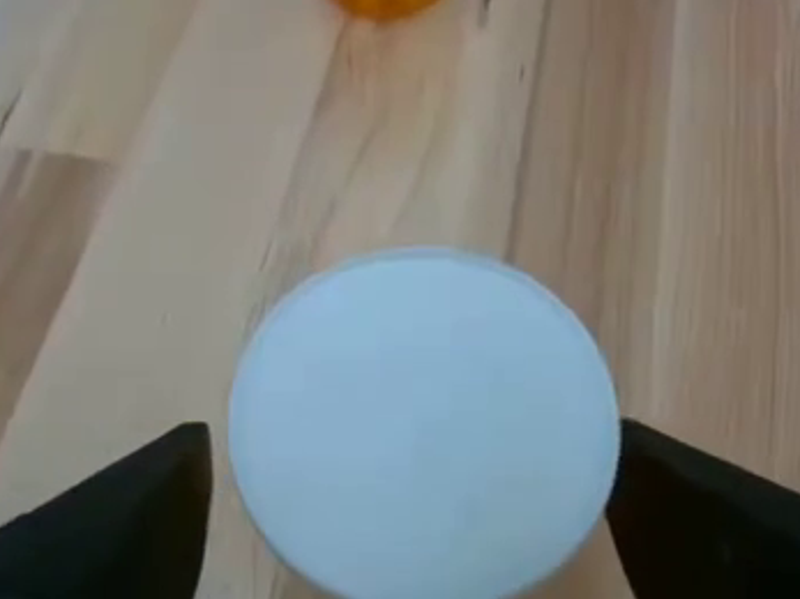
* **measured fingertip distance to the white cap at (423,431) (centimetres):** 3
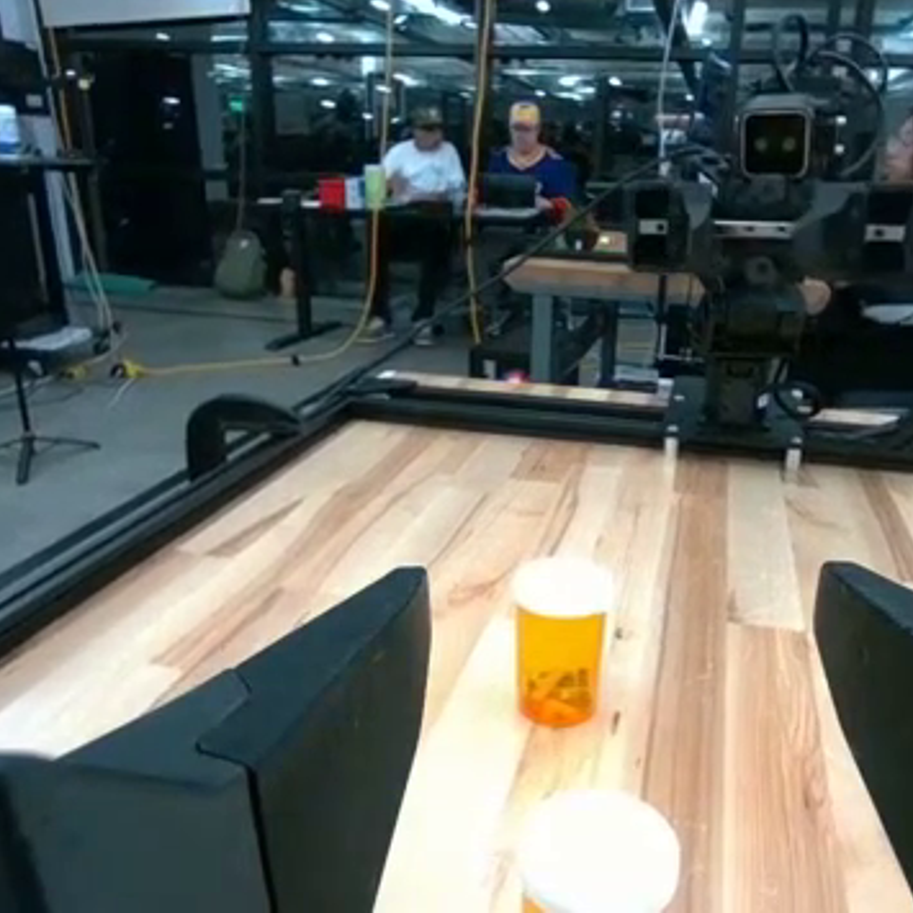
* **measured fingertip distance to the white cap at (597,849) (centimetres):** 15
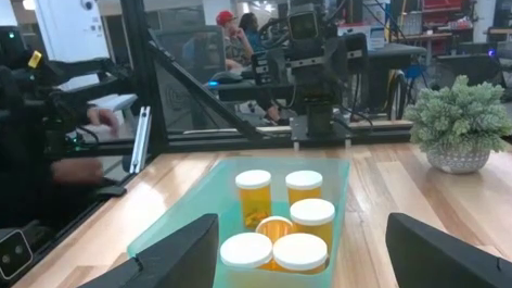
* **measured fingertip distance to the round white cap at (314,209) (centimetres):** 25
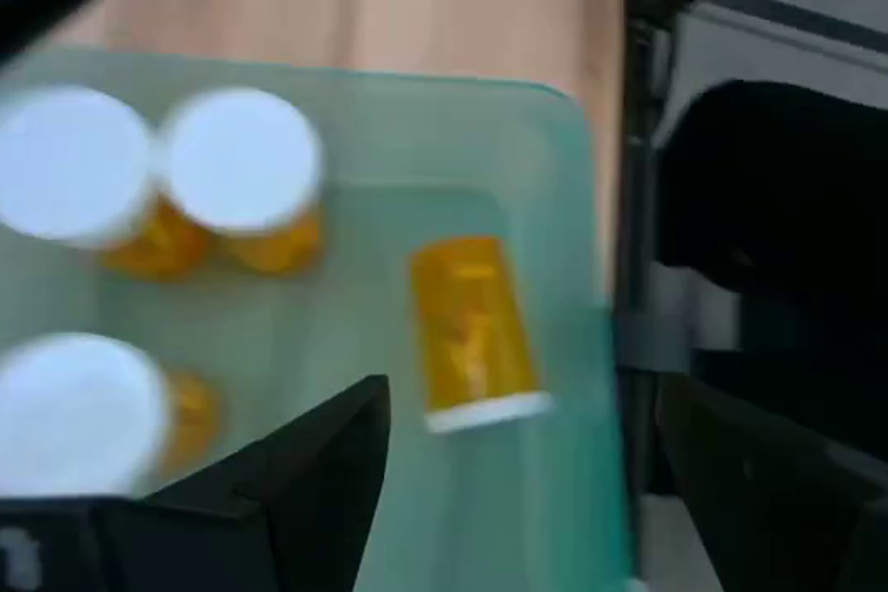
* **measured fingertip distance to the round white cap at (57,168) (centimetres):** 15
